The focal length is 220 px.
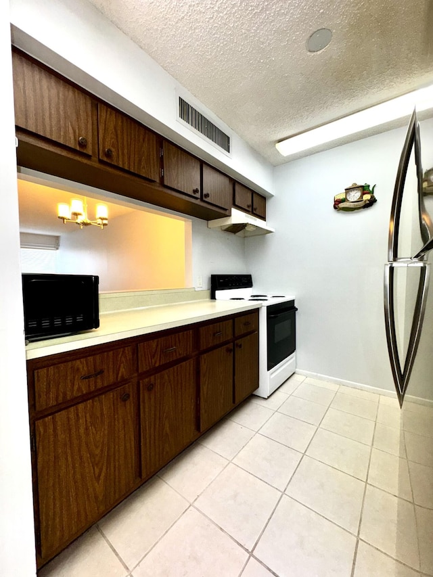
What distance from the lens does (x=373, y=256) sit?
2162mm

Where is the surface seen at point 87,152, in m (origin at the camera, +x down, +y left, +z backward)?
(-0.69, 0.65, -1.14)

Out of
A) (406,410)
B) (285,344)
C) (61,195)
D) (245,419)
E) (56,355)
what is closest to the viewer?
(56,355)

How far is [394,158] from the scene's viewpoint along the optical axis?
6.71ft

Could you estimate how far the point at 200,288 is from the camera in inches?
91.6

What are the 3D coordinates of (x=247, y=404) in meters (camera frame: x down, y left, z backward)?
(1.06, -0.28, -2.06)

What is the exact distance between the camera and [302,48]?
4.31ft

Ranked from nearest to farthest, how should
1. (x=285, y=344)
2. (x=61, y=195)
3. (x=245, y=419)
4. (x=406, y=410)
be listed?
(x=406, y=410)
(x=245, y=419)
(x=285, y=344)
(x=61, y=195)

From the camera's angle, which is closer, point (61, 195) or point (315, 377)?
point (315, 377)

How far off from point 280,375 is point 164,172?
82.9 inches

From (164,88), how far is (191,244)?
1.15m

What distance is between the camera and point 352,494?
120 cm

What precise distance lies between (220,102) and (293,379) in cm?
270

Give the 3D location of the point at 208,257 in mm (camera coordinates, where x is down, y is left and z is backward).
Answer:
(-334, 84, -2406)

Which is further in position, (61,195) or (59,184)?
(61,195)

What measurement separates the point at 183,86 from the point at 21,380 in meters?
1.90

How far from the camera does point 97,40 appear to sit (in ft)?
3.59

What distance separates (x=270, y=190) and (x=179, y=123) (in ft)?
4.78

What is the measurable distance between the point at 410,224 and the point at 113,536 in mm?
2583

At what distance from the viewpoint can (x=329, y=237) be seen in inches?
93.9

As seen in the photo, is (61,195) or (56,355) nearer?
(56,355)

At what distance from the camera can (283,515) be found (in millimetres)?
1087

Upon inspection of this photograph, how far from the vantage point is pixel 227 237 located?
2.66 metres
